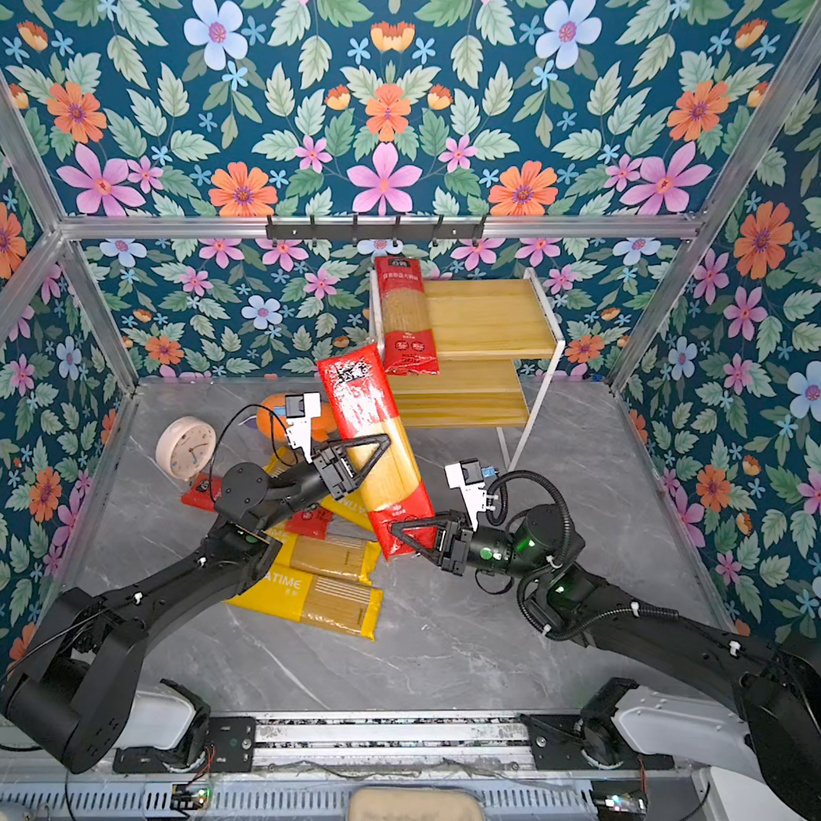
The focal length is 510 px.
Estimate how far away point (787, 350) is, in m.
0.80
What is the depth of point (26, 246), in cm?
89.0
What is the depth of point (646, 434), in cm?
116.7
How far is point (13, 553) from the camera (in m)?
0.87
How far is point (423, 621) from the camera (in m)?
0.88
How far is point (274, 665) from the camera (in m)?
0.84
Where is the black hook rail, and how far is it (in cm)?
(311, 233), 93.3 cm
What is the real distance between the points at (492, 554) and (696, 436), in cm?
62.5
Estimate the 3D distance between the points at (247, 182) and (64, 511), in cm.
72.4
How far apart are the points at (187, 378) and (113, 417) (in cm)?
19.6
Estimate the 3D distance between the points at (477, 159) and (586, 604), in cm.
71.6
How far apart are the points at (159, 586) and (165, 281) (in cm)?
73.2
